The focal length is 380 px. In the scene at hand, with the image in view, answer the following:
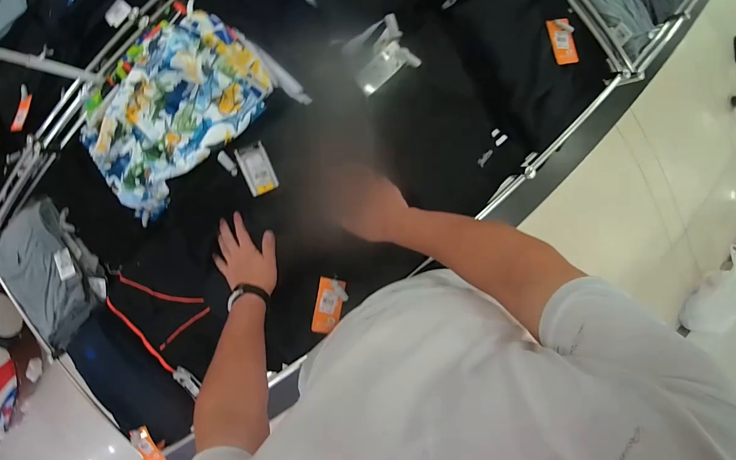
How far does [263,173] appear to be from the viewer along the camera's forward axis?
0.621 meters

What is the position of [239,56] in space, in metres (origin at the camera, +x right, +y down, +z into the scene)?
(-0.222, -0.306, 0.593)

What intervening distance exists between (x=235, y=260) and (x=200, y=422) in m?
0.318

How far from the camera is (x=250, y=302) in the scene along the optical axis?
1.811ft

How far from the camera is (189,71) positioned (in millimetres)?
533

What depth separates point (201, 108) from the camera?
587mm

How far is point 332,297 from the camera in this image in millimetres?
675

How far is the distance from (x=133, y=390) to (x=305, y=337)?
1.585 feet

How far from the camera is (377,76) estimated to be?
547 mm

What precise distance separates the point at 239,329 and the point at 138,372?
0.463 meters

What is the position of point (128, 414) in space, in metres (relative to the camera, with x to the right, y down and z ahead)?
(-0.562, 0.452, 0.700)

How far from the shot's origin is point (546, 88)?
0.702 m

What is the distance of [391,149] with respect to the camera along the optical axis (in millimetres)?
693

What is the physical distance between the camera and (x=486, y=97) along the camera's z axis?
69.6 cm

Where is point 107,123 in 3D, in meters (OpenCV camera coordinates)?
(-0.469, -0.193, 0.553)
